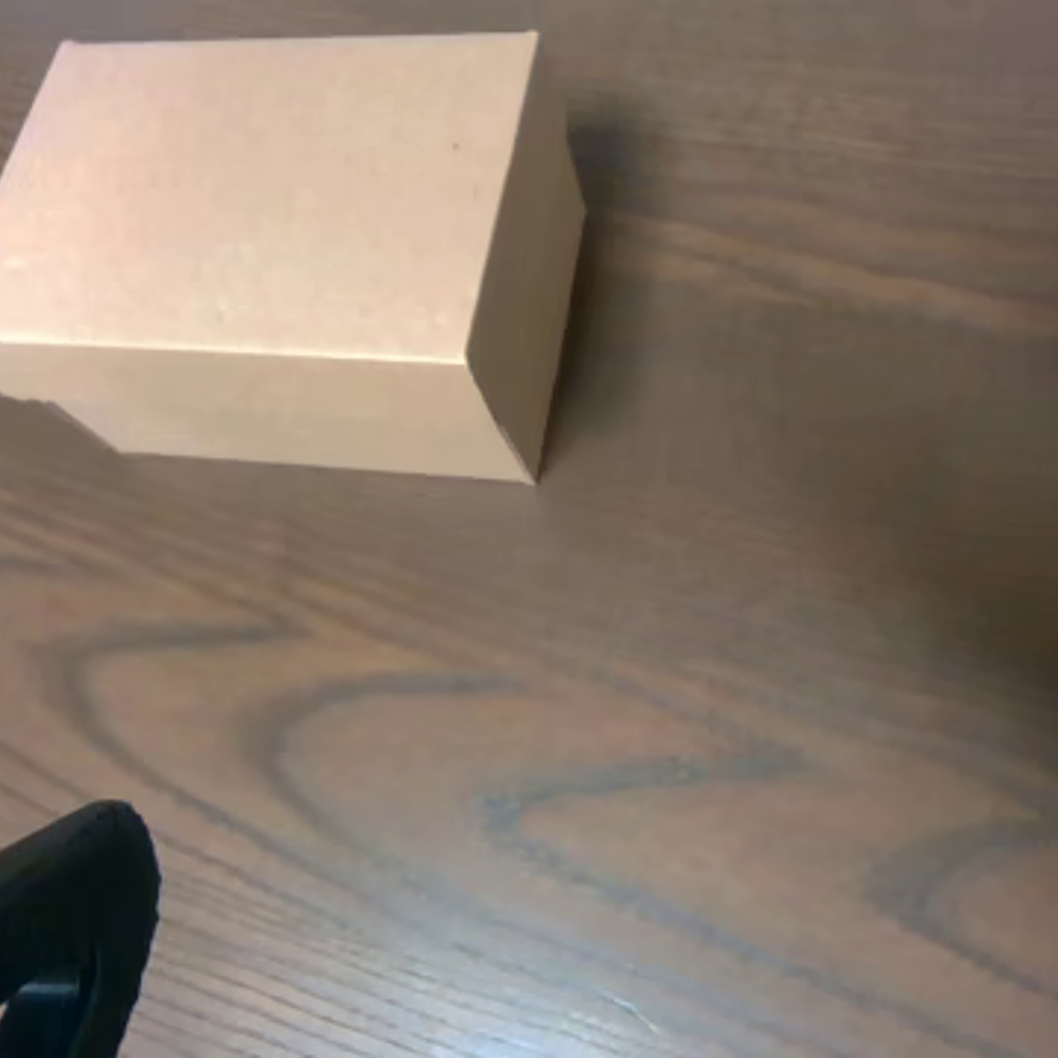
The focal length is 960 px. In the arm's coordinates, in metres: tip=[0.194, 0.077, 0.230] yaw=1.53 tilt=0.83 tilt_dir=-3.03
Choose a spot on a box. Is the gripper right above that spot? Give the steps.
Box: pixel (271, 263)
Where the gripper would land: (728, 903)
Gap right in the picture ≈ -0.133 m
Gap up in the picture ≈ 0.191 m
Picture right, in the arm's axes = (cos(yaw), sin(yaw)) = (cos(1.53), sin(1.53)) = (0.041, 0.999)
Picture up, in the arm's axes = (-sin(yaw), cos(yaw)) = (-0.999, 0.041)
Move = gap right × picture right + gap up × picture up = -0.133 × (0.041, 0.999) + 0.191 × (-0.999, 0.041) = (-0.196, -0.125) m
New position = tip + move = (0.194, 0.077) + (-0.196, -0.125) = (-0.002, -0.048) m
Distance to move = √((-0.196)² + (-0.125)²) = 0.232 m
Lined up (within 0.02 m)? 0.232 ≥ 0.02, so no
